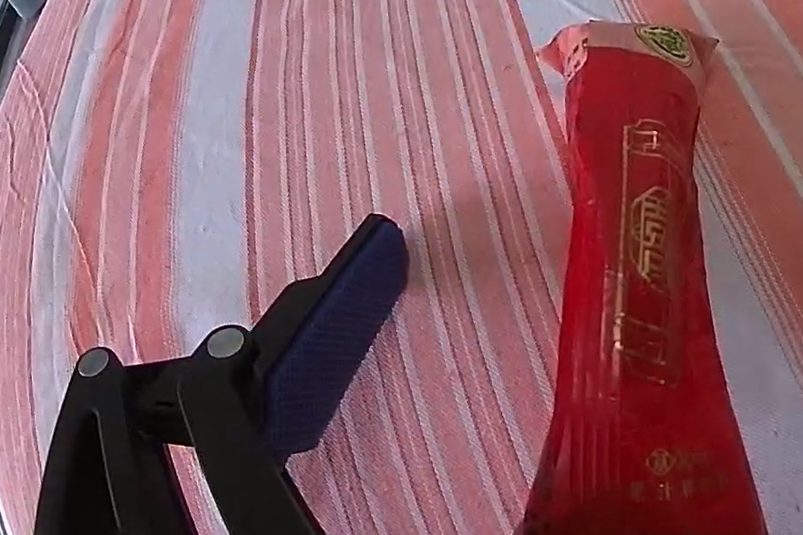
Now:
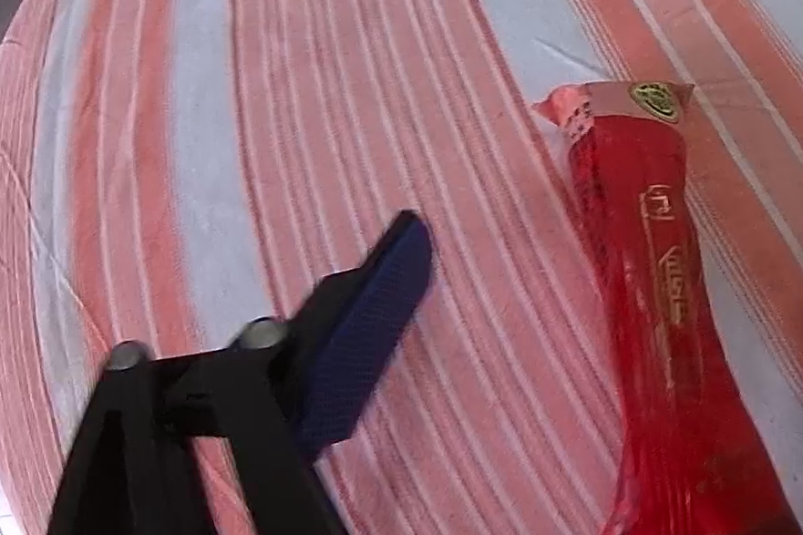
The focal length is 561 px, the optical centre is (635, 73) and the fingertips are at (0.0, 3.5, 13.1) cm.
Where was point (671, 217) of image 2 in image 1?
[659, 155]
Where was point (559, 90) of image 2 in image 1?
[563, 31]
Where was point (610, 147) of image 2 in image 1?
[599, 78]
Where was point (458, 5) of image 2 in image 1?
out of view
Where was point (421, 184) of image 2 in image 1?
[414, 131]
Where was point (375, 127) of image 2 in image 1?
[378, 73]
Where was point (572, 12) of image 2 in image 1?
out of view
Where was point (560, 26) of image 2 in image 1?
out of view
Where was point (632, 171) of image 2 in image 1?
[620, 104]
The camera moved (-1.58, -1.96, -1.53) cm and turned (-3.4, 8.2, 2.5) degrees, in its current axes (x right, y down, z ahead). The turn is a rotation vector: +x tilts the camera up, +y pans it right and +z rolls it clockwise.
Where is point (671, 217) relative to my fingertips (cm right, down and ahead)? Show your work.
In image 1: (659, 155)
Lens distortion: small
Corrected for the turn = (659, 155) rotated by (3.4, -8.2, -2.5) degrees = (581, 122)
Shift in y = 122 - 217 = -95 px
Pixels from centre = 122 - 73 = 49 px
Depth = (focal length * move down - pixels from centre * move ahead) / shift = (561 * (-1.96) - 49 * (-1.53)) / (-95) = (-1099.56 - (-74.97)) / (-95) = -1024.59 / (-95) = 10.8 cm
Right of the camera = (x - centre x) * depth / focal length = (671 - 635) * 10.8 / 561 = 0.7 cm
Down from the camera = (y - centre y) * depth / focal length = (217 - 73) * 10.8 / 561 = 2.8 cm
Offset = (right, down, depth) - fingertips = (0.7, 2.8, 10.8) - (0.0, 3.5, 13.1) = (0.7, -0.7, -2.3) cm
Between the fingers? maybe
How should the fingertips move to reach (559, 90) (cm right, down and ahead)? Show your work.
In image 1: (563, 31)
Lens distortion: small
Corrected for the turn = (563, 31) rotated by (3.4, -8.2, -2.5) degrees = (476, 1)
Shift in y = 1 - 90 = -89 px
Pixels from centre = 1 - 73 = -72 px
Depth = (focal length * move down - pixels from centre * move ahead) / shift = (561 * (-1.96) - (-72) * (-1.53)) / (-89) = (-1099.56 - 110.16) / (-89) = -1209.72 / (-89) = 13.6 cm
Right of the camera = (x - centre x) * depth / focal length = (559 - 635) * 13.6 / 561 = -1.8 cm
Down from the camera = (y - centre y) * depth / focal length = (90 - 73) * 13.6 / 561 = 0.4 cm
Offset = (right, down, depth) - fingertips = (-1.8, 0.4, 13.6) - (0.0, 3.5, 13.1) = (-1.8, -3.1, 0.5) cm
Between the fingers? no
